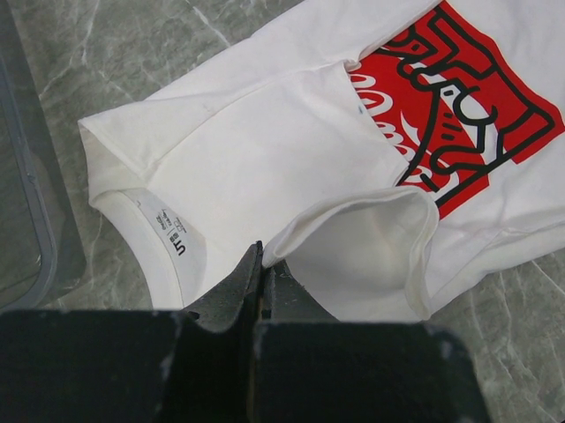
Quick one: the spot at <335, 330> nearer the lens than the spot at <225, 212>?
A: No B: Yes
B: Yes
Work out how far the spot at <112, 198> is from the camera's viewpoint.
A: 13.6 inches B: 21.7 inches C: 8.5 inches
A: 13.6 inches
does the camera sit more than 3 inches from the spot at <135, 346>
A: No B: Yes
A: No
